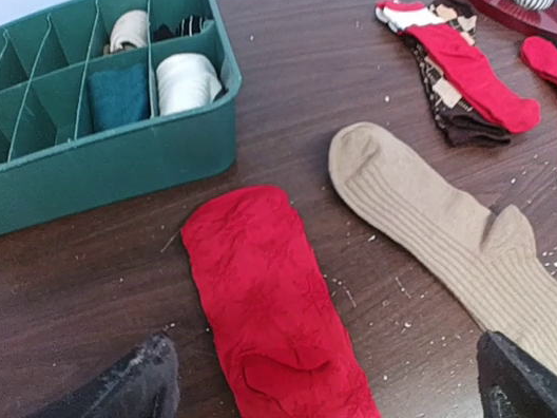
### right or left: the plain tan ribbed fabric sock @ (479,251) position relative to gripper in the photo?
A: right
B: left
A

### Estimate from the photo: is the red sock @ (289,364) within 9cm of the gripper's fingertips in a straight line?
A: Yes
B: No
B

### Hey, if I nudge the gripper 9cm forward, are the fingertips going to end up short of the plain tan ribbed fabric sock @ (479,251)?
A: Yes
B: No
A

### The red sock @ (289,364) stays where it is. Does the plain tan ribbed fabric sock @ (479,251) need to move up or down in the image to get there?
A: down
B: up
A

